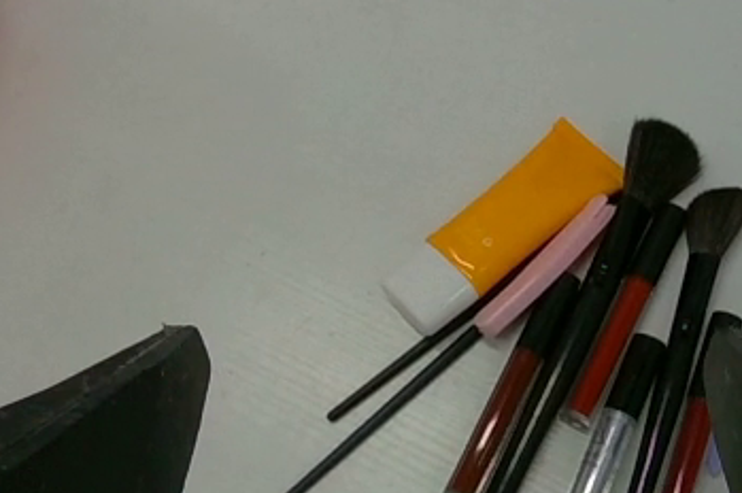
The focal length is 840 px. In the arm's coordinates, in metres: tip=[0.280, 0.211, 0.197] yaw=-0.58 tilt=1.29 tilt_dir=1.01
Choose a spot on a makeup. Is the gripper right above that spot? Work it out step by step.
Makeup: at (615, 423)
Going straight down, the gripper lands at: (499, 491)
Gap right in the picture ≈ 0.046 m
Gap up in the picture ≈ 0.025 m
Picture right, in the arm's axes = (cos(yaw), sin(yaw)) = (cos(-0.58), sin(-0.58)) = (0.836, -0.548)
Picture up, in the arm's axes = (-sin(yaw), cos(yaw)) = (0.548, 0.836)
Move = gap right · picture right + gap up · picture up = 0.046 · (0.836, -0.548) + 0.025 · (0.548, 0.836) = (0.052, -0.004) m
New position = tip + move = (0.280, 0.211) + (0.052, -0.004) = (0.332, 0.207) m
Distance to move = √(0.052² + (-0.004)²) = 0.052 m
Lined up (within 0.02 m)? 0.052 ≥ 0.02, so no
